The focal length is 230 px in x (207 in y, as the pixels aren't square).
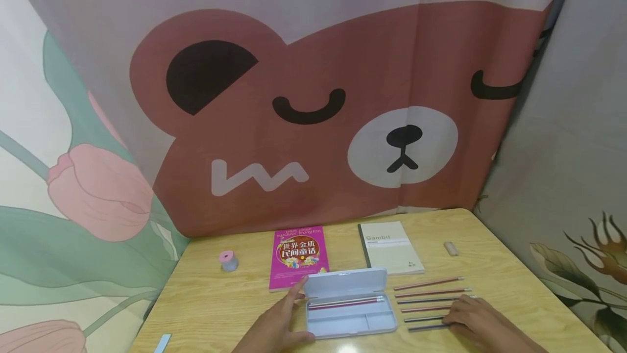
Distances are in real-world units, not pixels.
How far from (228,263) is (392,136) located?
0.630m

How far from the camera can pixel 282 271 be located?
2.162 ft

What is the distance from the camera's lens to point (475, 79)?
58.4 centimetres

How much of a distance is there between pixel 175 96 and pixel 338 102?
15.37 inches

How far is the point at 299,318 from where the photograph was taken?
554 mm

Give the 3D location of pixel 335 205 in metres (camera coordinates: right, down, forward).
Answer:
(0.082, 0.112, 0.799)

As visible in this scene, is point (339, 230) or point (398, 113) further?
point (339, 230)

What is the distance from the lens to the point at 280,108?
22.81 inches

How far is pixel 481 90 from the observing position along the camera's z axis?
60.1 cm

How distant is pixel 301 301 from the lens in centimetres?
58.5

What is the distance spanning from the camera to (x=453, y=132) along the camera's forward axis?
25.88 inches

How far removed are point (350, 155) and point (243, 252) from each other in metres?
0.486

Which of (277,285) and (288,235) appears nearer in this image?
(277,285)

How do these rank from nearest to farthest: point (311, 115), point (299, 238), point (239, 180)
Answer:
point (311, 115) → point (239, 180) → point (299, 238)

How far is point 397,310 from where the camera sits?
536 millimetres

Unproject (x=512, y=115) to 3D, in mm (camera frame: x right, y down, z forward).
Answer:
(549, -187, 632)

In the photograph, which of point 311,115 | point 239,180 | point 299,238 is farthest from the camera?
point 299,238

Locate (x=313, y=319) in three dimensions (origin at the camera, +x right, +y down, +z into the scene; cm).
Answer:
(0.5, 36.7, 53.7)

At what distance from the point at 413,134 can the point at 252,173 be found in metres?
0.482

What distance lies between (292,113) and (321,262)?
18.50 inches

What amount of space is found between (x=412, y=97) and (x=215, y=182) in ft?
1.981

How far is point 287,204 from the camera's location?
0.763 metres

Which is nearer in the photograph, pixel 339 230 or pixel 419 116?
pixel 419 116
